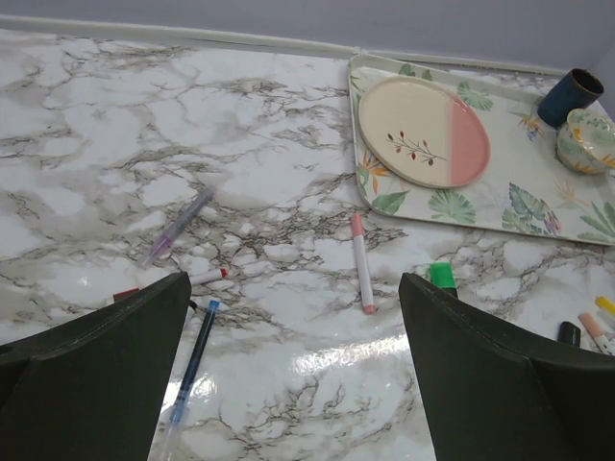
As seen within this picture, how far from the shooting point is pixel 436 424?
110mm

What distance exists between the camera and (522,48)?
0.73 m

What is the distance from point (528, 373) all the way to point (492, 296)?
1.470 feet

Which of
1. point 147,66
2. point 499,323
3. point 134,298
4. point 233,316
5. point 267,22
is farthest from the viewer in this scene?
point 267,22

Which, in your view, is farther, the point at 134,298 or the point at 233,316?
the point at 233,316

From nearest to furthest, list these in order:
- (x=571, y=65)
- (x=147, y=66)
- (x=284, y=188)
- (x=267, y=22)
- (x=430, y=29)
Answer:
(x=284, y=188)
(x=147, y=66)
(x=267, y=22)
(x=430, y=29)
(x=571, y=65)

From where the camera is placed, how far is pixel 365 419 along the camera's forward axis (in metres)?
0.36

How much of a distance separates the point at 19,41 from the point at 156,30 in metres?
0.17

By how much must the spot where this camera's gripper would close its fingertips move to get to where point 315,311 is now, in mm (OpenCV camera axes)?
(12, 62, 250)

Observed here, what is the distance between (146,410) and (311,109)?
49.0 cm

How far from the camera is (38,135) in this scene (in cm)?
41.4

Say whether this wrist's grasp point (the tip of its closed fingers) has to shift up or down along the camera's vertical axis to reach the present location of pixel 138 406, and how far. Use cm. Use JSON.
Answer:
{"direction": "down", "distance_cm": 3.1}

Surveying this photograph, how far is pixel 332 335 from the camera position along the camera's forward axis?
39.3 cm

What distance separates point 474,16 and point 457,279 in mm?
478

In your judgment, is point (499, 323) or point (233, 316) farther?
point (233, 316)

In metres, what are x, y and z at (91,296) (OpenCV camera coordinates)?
(-0.205, 0.058, 0.351)

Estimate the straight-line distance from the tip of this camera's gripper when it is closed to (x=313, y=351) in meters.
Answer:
0.25

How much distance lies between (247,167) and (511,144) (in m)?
0.44

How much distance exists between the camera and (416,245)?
1.555ft

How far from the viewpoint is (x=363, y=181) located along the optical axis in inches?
19.53

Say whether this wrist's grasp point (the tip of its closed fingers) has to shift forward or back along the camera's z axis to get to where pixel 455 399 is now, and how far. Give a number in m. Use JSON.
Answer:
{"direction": "back", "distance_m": 0.054}

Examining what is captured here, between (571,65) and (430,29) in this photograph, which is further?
(571,65)

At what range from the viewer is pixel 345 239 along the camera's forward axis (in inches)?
17.75

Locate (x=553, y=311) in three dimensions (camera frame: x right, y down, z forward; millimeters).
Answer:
(313, 99, 479)

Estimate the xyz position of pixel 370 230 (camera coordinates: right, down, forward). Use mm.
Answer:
(75, -5, 466)

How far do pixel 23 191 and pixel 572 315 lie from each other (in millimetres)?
660

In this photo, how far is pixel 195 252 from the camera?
1.302 feet
